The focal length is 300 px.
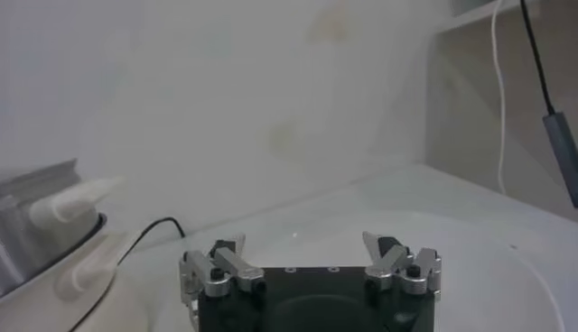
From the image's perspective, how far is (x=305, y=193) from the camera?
622mm

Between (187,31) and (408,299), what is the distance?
53.6cm

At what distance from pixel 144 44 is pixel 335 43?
33.9 cm

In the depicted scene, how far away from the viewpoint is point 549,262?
29.0 cm

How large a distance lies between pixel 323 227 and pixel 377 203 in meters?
0.113

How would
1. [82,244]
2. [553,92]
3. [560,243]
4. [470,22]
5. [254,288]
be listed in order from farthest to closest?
1. [553,92]
2. [470,22]
3. [560,243]
4. [82,244]
5. [254,288]

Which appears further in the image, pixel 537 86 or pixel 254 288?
pixel 537 86

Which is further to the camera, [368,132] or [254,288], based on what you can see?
[368,132]

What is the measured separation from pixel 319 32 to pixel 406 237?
386 mm

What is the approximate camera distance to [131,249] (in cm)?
61.0

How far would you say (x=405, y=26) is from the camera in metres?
0.558

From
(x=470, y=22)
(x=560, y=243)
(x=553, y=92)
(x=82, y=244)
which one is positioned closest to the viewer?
(x=82, y=244)

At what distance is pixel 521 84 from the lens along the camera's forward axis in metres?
0.607

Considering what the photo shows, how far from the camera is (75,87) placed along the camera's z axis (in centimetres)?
51.5

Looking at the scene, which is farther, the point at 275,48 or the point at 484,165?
the point at 484,165

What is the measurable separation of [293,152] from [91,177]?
38.7 cm

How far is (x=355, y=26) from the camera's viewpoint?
546mm

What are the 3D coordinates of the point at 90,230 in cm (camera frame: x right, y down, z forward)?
(-20.2, 5.9, 29.6)

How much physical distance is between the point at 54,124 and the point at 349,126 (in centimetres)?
54.7

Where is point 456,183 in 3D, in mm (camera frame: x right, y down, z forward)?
(277, 20, 496)

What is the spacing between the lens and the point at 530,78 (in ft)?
1.961

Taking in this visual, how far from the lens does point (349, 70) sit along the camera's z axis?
566mm

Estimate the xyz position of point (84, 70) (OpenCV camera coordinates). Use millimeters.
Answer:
(-357, -174, 508)
